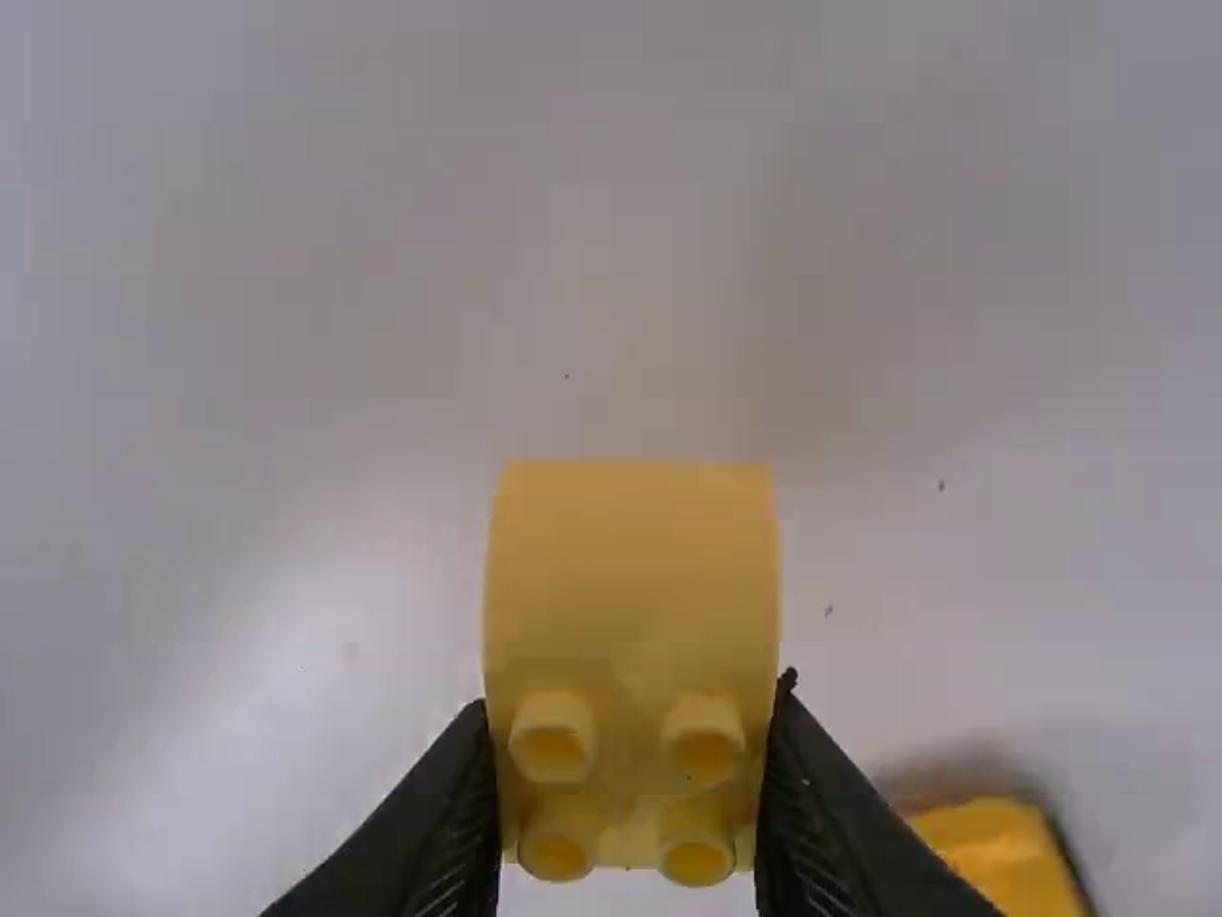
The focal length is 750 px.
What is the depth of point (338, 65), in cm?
11.1
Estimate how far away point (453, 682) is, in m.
0.158
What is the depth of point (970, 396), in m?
0.119
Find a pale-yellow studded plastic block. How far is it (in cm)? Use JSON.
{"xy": [634, 583], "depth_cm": 8.0}
